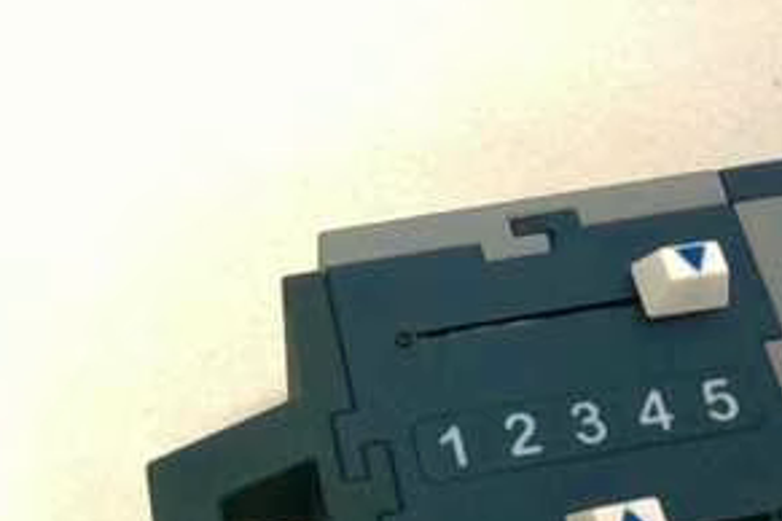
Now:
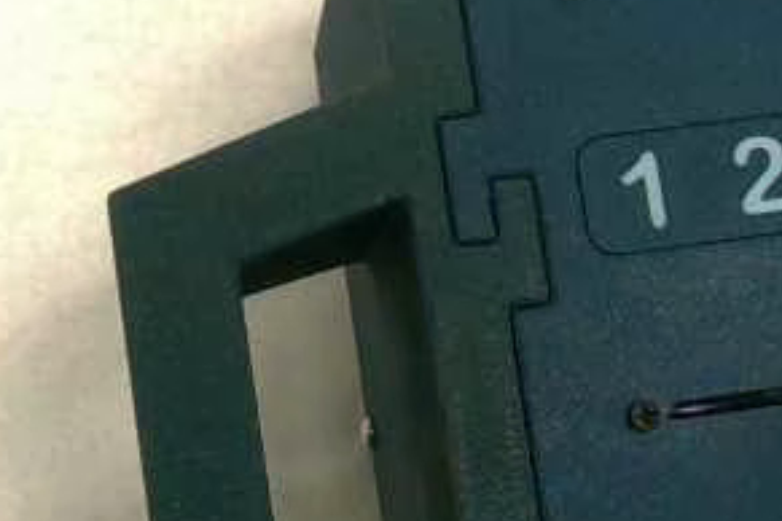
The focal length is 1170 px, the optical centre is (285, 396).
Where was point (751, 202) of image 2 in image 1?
[517, 449]
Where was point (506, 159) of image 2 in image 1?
[371, 434]
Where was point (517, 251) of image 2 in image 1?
[380, 483]
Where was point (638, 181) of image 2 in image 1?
[449, 441]
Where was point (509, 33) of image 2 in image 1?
[369, 367]
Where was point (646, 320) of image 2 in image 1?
[459, 517]
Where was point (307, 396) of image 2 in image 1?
out of view
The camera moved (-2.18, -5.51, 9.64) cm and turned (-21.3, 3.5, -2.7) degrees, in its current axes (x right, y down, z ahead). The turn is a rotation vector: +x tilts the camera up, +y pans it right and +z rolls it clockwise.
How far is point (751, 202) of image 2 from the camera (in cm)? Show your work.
Match in image 1: (517, 449)
Lens distortion: small
Without the rotation = (517, 449) rotated by (21.3, -3.5, 2.7) degrees = (461, 12)
Disparity in x = 461 − 751 = -290 px
Pixels from centre = 461 − 285 = 176 px
Depth = (focal length × move right − pixels from centre × move ahead) / disparity = (1170 × (-2.18) − 176 × 9.64) / (-290) = (-2550.6 − 1696.64) / (-290) = -4247.24 / (-290) = 14.6 cm
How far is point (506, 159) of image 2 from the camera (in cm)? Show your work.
Match in image 1: (371, 434)
Lens distortion: small
Without the rotation = (371, 434) rotated by (21.3, -3.5, 2.7) degrees = (310, -14)
Disparity in x = 310 − 506 = -196 px
Pixels from centre = 310 − 285 = 25 px
Depth = (focal length × move right − pixels from centre × move ahead) / disparity = (1170 × (-2.18) − 25 × 9.64) / (-196) = (-2550.6 − 241) / (-196) = -2791.6 / (-196) = 14.2 cm
